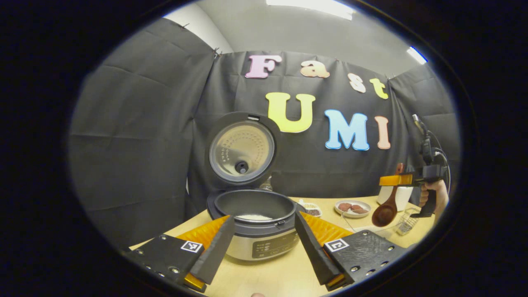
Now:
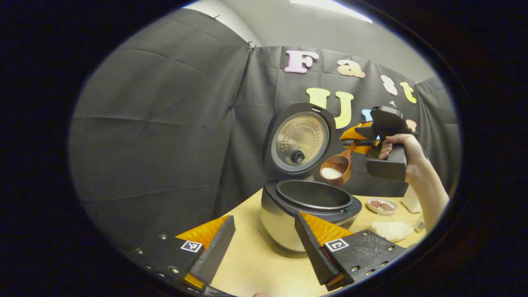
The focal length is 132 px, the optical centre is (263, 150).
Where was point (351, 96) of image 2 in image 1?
[313, 98]
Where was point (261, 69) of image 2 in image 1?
[222, 77]
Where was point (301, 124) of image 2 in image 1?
[239, 134]
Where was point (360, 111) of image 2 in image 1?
[323, 112]
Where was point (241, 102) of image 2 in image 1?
[202, 112]
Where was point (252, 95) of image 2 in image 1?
[212, 104]
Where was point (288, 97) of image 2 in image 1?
[247, 104]
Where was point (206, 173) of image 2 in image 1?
[171, 184]
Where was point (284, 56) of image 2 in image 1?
[247, 61]
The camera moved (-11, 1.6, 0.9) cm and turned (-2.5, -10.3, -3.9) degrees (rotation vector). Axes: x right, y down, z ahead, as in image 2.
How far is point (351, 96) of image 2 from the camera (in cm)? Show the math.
Same point in image 1: (313, 98)
Lens distortion: too large to triangulate
Estimated depth: about 74.5 cm
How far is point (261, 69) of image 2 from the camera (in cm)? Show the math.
Same point in image 1: (222, 77)
Lens distortion: too large to triangulate
Estimated depth: about 92.8 cm
